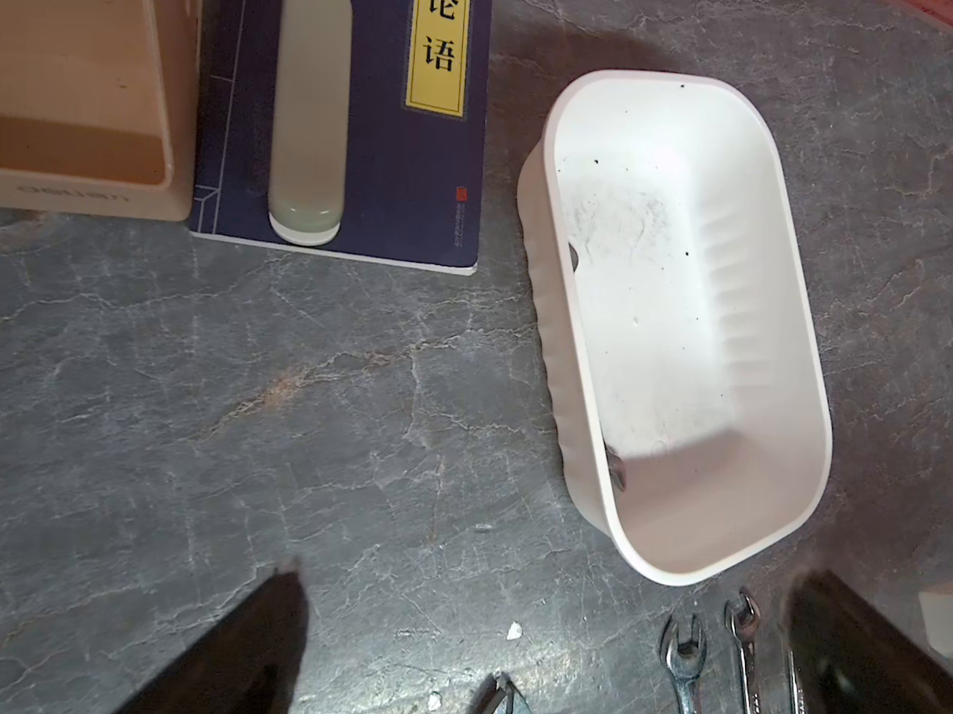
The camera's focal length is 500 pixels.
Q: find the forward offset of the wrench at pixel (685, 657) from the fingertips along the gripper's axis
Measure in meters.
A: 0.13 m
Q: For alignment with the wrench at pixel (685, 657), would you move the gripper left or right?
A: right
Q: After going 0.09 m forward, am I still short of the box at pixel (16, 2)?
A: yes
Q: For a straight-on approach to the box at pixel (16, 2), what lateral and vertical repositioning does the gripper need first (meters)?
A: left 0.19 m / up 0.10 m
